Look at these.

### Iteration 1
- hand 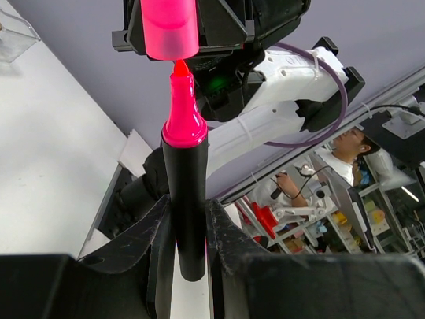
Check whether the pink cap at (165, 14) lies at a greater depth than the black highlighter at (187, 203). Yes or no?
No

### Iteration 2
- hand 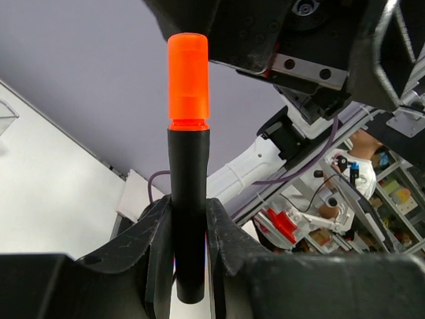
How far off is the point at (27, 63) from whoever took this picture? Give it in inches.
25.4 inches.

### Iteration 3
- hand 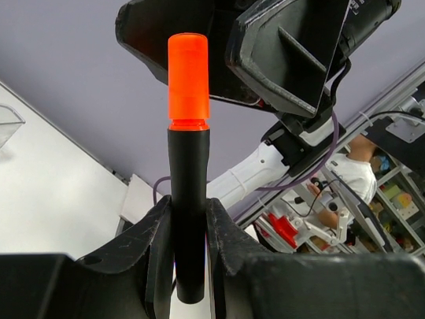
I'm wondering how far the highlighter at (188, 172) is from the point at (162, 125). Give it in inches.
Estimated: 25.1 inches.
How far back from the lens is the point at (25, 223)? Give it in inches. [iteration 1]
Approximately 13.1 inches.
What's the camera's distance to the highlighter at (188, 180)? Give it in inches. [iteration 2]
Roughly 4.7 inches.
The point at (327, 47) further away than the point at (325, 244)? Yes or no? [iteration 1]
No
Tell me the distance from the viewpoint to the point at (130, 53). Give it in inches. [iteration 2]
Depth: 26.0 inches.
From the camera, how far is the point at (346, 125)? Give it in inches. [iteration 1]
Estimated at 31.4 inches.
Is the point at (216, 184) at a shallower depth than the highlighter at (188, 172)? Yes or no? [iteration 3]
No
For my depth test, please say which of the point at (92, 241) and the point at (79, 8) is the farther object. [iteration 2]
That would be the point at (79, 8).
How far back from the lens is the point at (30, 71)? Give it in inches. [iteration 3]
It's about 26.0 inches away.
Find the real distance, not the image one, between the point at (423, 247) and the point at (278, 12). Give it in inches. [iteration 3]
216.5 inches or so.
